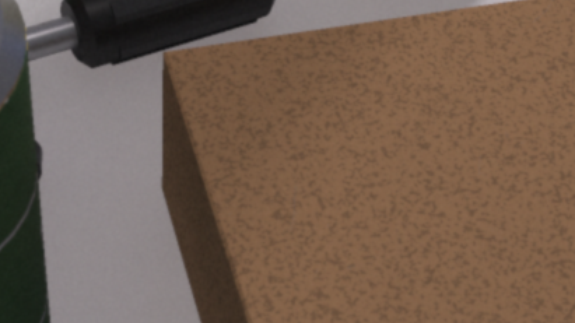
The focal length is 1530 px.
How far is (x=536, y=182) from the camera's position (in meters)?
0.361

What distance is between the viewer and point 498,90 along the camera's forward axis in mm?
382

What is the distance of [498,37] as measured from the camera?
395 millimetres

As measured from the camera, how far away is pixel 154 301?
0.397 m

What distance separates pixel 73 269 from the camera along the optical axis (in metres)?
0.402

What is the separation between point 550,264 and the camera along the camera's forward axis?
1.131ft

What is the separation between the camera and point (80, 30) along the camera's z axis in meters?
0.437

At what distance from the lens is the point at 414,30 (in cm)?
39.5

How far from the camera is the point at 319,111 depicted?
373 millimetres
